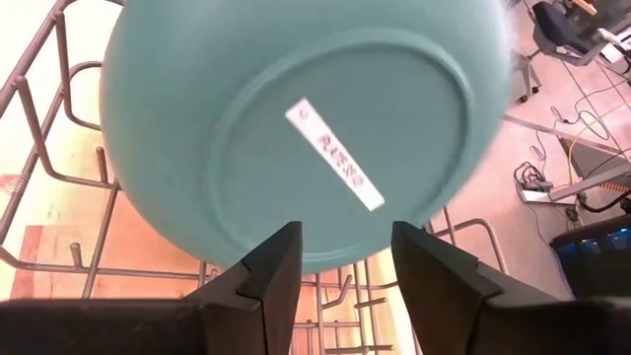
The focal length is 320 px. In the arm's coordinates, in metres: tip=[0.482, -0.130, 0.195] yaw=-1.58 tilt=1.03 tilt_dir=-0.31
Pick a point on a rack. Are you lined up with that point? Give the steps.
Rack: pixel (347, 285)
Going straight down, the gripper lands at: (225, 324)
Offset right in the image ≈ 0.107 m
Offset up in the image ≈ 0.041 m
Image right, in the arm's axes = (cos(yaw), sin(yaw)) = (cos(-1.58), sin(-1.58)) = (-0.009, -1.000)
Image up, in the arm's axes = (-sin(yaw), cos(yaw)) = (1.000, -0.009)
Move = offset right · image right + offset up · image up = 0.107 · (-0.009, -1.000) + 0.041 · (1.000, -0.009) = (0.040, -0.107) m
Goal = tip + move = (0.482, -0.130) + (0.040, -0.107) = (0.522, -0.237) m
Distance to move = √(0.040² + (-0.107)²) = 0.114 m
Lined up (within 0.02 m)? 0.114 ≥ 0.02, so no
